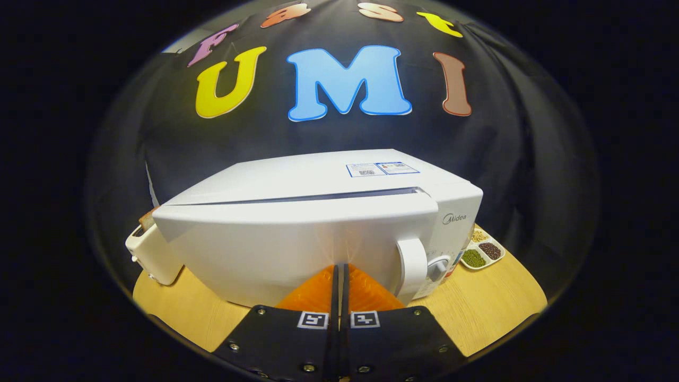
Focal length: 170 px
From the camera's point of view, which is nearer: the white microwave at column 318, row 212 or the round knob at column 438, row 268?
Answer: The white microwave
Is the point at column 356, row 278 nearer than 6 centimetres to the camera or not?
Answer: Nope
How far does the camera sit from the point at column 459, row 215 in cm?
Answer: About 13.7 centimetres
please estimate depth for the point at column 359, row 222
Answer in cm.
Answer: About 12.0 centimetres
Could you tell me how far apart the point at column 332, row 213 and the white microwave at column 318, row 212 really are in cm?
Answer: About 1.1 centimetres
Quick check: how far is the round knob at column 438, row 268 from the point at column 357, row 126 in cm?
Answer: About 42.6 centimetres
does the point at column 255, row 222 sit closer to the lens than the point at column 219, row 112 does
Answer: Yep
